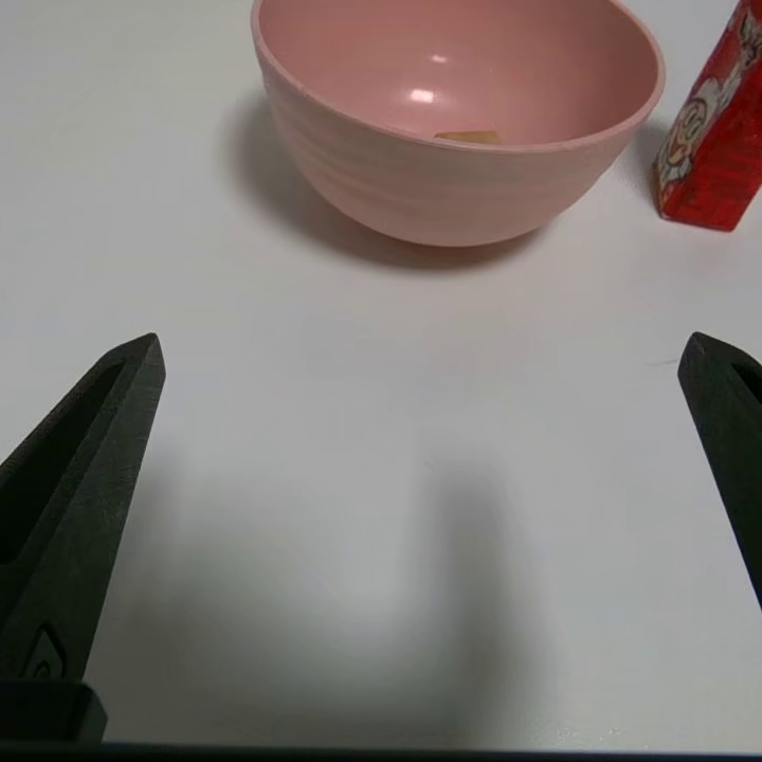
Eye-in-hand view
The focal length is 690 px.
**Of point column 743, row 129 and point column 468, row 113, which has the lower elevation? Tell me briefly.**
It's point column 468, row 113.

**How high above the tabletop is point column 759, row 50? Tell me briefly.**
Its height is 0.079 m.

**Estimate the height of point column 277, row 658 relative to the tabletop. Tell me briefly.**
It's 0.000 m up.

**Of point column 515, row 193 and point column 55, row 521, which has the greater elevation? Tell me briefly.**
It's point column 55, row 521.

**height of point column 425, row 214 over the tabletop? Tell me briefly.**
It's 0.043 m up.

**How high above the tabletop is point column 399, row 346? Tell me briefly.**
Its height is 0.000 m.

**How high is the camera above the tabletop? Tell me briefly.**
The camera is at 0.195 m.

